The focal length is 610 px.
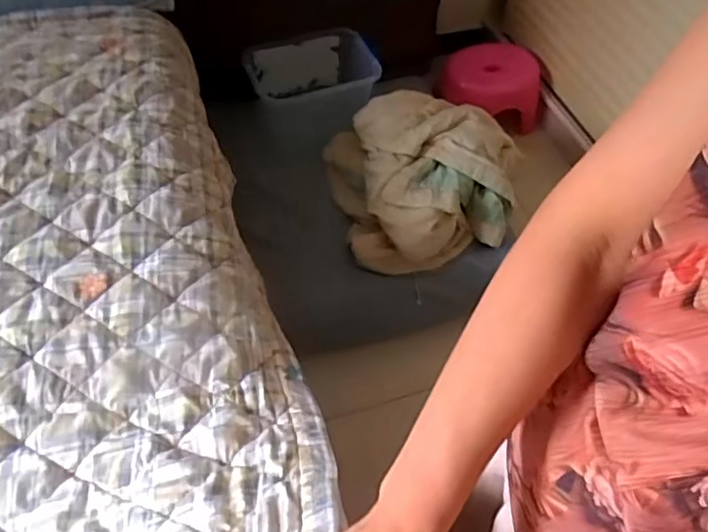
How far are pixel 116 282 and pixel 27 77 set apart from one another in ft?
1.475

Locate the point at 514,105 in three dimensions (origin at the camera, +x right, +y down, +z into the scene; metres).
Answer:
(0.435, -0.437, 1.650)

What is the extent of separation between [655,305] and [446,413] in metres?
0.143

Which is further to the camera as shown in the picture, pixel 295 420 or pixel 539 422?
pixel 295 420

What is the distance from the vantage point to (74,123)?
965mm

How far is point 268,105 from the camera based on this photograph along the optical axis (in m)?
1.311

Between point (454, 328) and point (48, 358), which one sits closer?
point (48, 358)

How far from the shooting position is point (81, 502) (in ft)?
2.109

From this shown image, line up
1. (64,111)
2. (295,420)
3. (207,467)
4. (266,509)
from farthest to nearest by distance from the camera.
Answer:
1. (64,111)
2. (295,420)
3. (207,467)
4. (266,509)

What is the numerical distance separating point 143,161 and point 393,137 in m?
0.567

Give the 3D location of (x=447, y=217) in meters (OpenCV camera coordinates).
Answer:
(0.195, -0.101, 1.265)

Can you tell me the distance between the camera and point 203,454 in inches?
26.42

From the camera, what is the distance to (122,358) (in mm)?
766

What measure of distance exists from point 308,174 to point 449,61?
585 millimetres

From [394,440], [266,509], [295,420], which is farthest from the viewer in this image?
[394,440]

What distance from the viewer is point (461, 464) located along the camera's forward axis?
373 mm

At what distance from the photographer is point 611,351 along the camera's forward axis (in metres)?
0.331

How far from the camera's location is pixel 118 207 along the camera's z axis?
35.07 inches

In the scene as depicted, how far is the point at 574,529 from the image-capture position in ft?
1.240

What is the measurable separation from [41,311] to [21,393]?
0.362 feet

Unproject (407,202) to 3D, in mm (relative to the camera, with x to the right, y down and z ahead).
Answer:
(112, -133, 1265)

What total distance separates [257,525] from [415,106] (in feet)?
3.475

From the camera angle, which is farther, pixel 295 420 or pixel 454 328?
pixel 454 328
